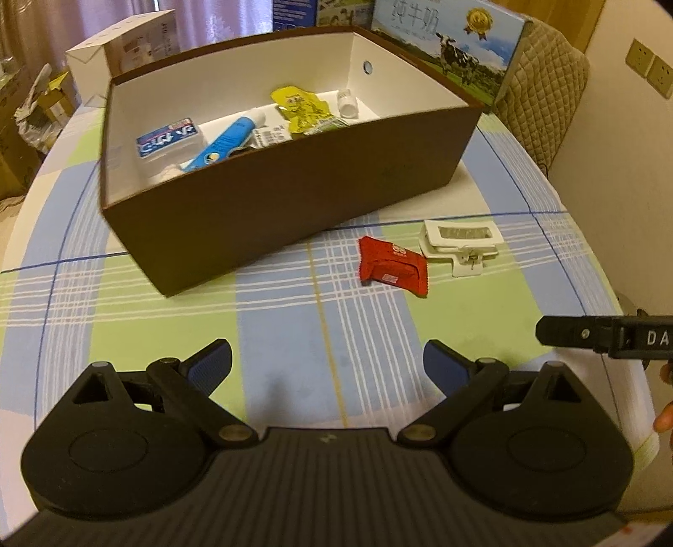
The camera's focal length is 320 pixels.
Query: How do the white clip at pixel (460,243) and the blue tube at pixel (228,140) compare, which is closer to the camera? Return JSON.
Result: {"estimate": "white clip"}
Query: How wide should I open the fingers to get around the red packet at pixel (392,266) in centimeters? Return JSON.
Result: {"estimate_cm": 3.4}
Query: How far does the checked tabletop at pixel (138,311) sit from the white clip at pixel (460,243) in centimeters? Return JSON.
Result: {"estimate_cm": 29.3}
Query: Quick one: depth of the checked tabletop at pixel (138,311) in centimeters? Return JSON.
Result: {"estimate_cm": 23.5}
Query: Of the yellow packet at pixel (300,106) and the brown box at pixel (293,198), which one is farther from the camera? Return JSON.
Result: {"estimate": "yellow packet"}
